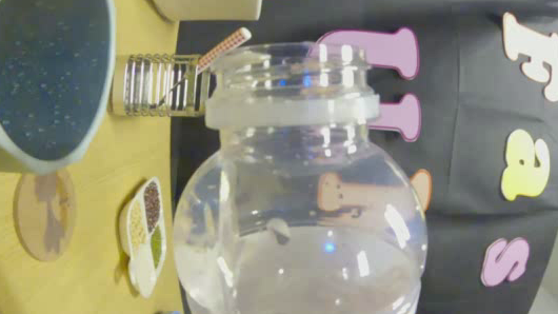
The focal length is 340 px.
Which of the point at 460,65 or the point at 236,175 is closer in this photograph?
the point at 236,175

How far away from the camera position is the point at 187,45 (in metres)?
0.762

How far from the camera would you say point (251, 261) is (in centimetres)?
7.4

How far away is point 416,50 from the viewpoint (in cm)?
85.0

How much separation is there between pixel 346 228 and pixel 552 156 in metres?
1.330

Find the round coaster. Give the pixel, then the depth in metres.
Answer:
(45, 213), 0.212 metres

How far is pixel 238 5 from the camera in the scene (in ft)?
1.473

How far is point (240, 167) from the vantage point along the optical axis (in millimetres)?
81

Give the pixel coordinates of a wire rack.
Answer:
[158,84]

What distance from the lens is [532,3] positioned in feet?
3.041

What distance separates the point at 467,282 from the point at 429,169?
1.588 ft

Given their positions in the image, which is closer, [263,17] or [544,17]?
[263,17]

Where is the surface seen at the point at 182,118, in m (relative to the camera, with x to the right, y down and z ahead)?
(-0.220, -0.101, 0.762)

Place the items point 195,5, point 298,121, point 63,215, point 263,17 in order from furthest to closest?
point 263,17, point 195,5, point 63,215, point 298,121

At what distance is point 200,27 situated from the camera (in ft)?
2.509

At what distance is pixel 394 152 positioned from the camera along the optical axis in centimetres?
84.4

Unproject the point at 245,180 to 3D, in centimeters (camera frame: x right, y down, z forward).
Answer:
(-0.8, 0.6, 8.0)

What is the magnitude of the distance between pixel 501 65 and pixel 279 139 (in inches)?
44.83

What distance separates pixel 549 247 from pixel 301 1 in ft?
4.396
